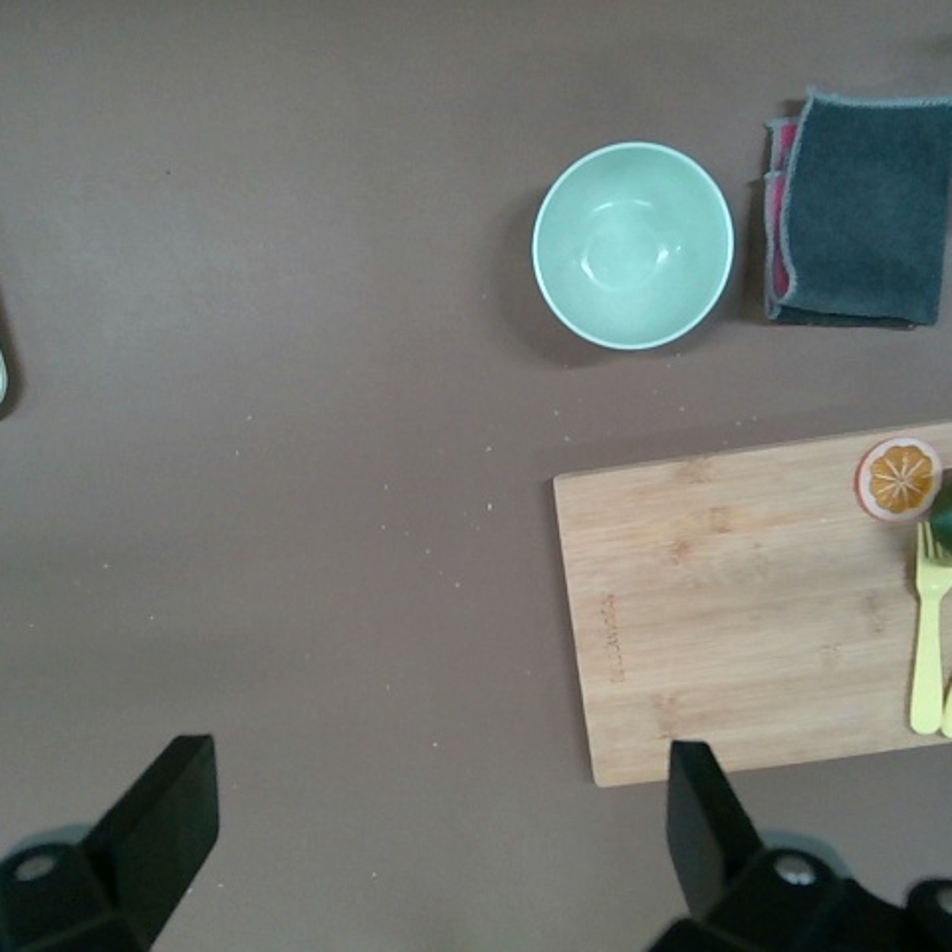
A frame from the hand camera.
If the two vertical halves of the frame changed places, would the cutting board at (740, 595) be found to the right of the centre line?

No

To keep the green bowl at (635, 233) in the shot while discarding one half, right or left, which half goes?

Left

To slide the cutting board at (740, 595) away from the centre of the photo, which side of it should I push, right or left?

Left

